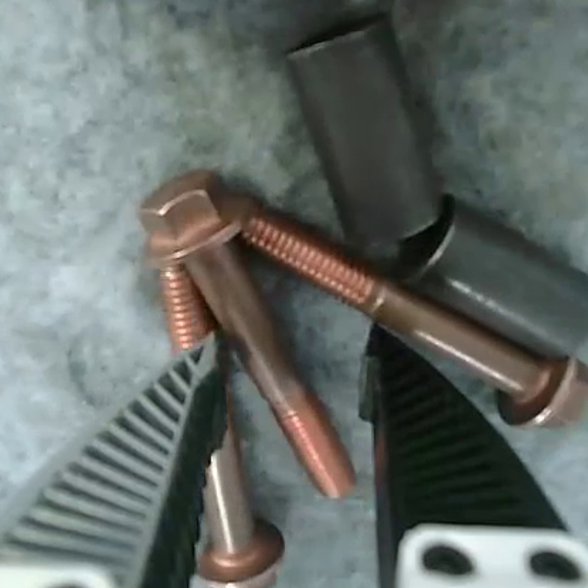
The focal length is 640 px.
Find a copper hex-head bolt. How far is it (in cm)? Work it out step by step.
Position in the image: (540, 393)
Edges: (256, 248), (582, 411)
Apparent size = sqrt((582 - 256)^2 + (411 - 248)^2) = 364 px
Actual size ≈ 7.0 cm
Distance from the camera = focal length * actual size / apparent size = 640 * 7.0 / 364 = 12.3 cm
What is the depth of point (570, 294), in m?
0.117
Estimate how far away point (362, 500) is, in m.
0.151
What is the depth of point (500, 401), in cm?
13.4
